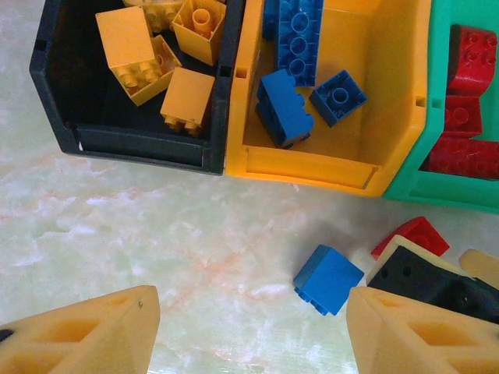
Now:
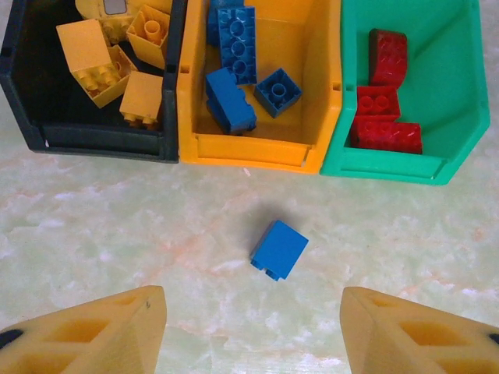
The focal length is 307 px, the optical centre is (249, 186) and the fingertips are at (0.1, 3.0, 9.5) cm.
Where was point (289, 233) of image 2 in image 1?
[343, 263]
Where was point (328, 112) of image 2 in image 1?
[407, 131]
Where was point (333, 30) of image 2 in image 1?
[420, 32]
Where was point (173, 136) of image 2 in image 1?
[220, 148]
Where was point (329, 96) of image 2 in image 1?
[410, 112]
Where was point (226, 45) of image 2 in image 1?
[284, 41]
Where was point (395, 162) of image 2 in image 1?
[472, 189]
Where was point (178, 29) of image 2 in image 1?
[235, 24]
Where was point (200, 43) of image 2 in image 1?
[258, 40]
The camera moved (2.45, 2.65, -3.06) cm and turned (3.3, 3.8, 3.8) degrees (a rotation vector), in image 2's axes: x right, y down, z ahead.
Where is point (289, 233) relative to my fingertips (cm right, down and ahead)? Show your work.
Same point in image 1: (343, 263)
Lens distortion: small
With the camera's turn undone = (343, 263) rotated by (-3.3, -3.8, -3.8) degrees = (328, 275)
Parallax in y = 275 − 233 = 42 px
Pixels from centre = 275 − 186 = 89 px
Depth = (focal length × move down − pixels from centre × move ahead) ÷ parallax = (307 × 2.65 − 89 × (-3.06)) ÷ 42 = (813.55 − (-272.34)) ÷ 42 = 1085.89 ÷ 42 = 25.9 cm
Right of the camera = (x − centre x) × depth ÷ focal length = (289 − 249) × 25.9 ÷ 307 = 3.4 cm
Down from the camera = (y − centre y) × depth ÷ focal length = (233 − 186) × 25.9 ÷ 307 = 4.0 cm
From the fingertips = (right, down, depth) − fingertips = (3.4, 4.0, 25.9) − (0.1, 3.0, 9.5) = (3.3, 1.0, 16.4) cm
Would closing now pinch that exact spot? no
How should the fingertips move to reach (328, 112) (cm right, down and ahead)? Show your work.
Same point in image 1: (407, 131)
Lens distortion: small
With the camera's turn undone = (407, 131) rotated by (-3.3, -3.8, -3.8) degrees = (378, 141)
Parallax in x = 378 − 328 = 50 px
Pixels from centre = 378 − 249 = 129 px
Depth = (focal length × move right − pixels from centre × move ahead) ÷ parallax = (307 × 2.45 − 129 × (-3.06)) ÷ 50 = (752.15 − (-394.74)) ÷ 50 = 1146.89 ÷ 50 = 22.9 cm
Right of the camera = (x − centre x) × depth ÷ focal length = (328 − 249) × 22.9 ÷ 307 = 5.9 cm
Down from the camera = (y − centre y) × depth ÷ focal length = (112 − 186) × 22.9 ÷ 307 = -5.5 cm
From the fingertips = (right, down, depth) − fingertips = (5.9, -5.5, 22.9) − (0.1, 3.0, 9.5) = (5.8, -8.5, 13.4) cm
Would closing now pinch that exact spot? no
